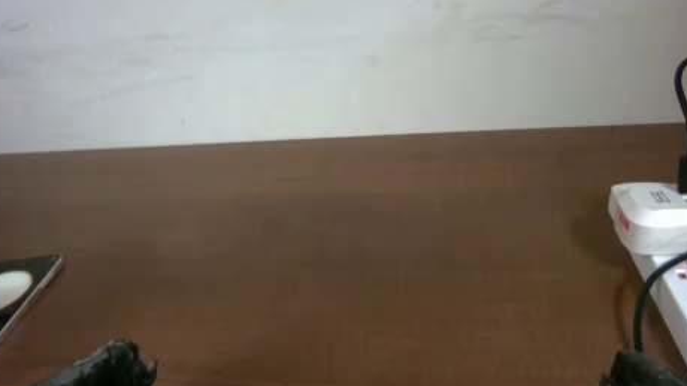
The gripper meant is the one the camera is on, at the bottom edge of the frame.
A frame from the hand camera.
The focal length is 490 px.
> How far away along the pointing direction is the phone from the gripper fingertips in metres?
Approx. 0.258 m
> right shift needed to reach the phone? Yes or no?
No
